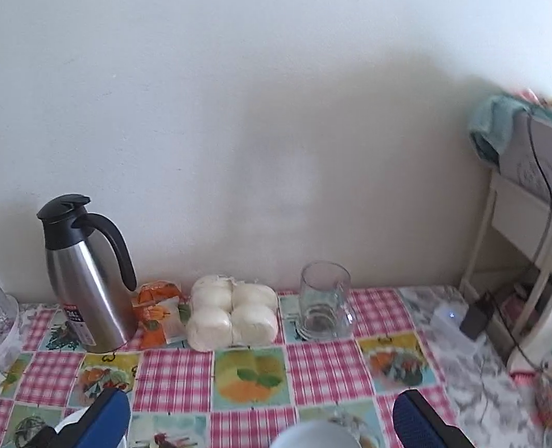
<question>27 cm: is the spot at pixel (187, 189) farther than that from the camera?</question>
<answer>Yes</answer>
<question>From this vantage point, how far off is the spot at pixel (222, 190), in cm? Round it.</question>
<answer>~57 cm</answer>
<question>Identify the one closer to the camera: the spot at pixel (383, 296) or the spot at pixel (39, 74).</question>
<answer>The spot at pixel (39, 74)</answer>
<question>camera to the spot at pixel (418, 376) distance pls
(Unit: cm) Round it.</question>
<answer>~44 cm</answer>
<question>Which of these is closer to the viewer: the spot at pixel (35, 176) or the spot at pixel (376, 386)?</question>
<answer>The spot at pixel (376, 386)</answer>
